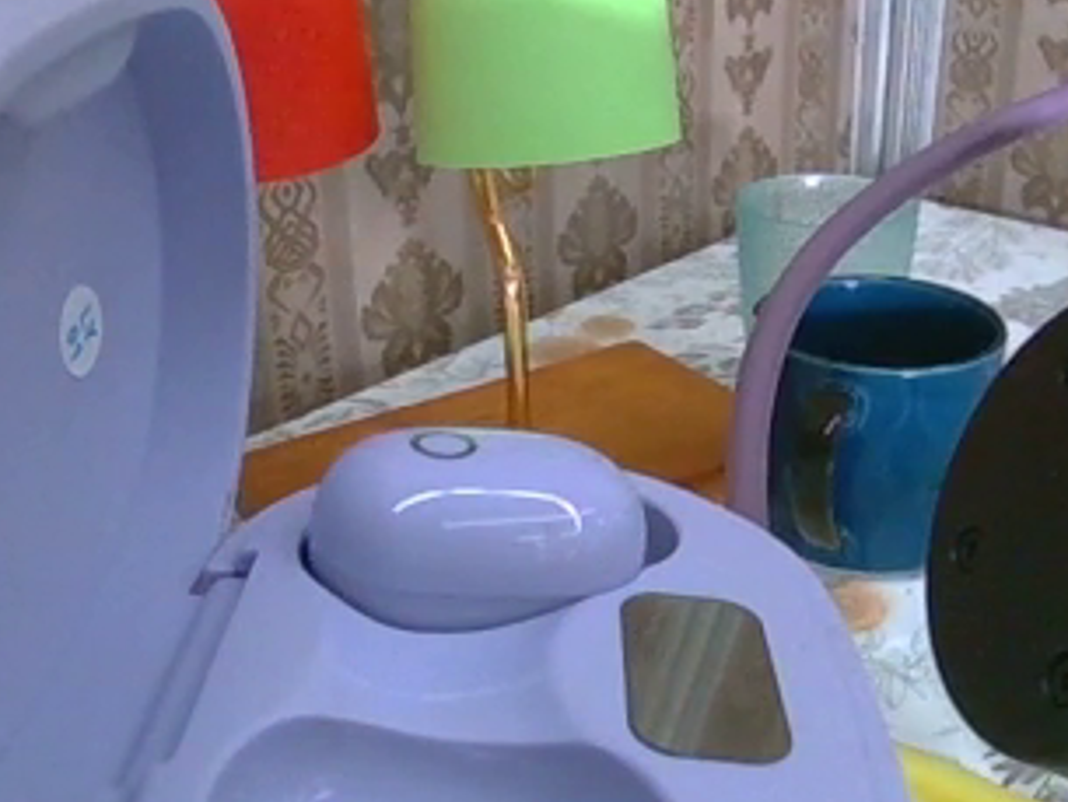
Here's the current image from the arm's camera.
**Question:** Would the cup take up less of the picture if it were relocated to the purple earbud seen at 449,530's position?
**Answer:** No

**Question:** Facing the camera, which way do I nudge the purple earbud seen at 449,530 so it gets nearer the cup, my left or right?
**Answer:** Left

**Question:** If the image is given a quarter turn clockwise, would the cup end up below or above the purple earbud seen at 449,530?
**Answer:** Below

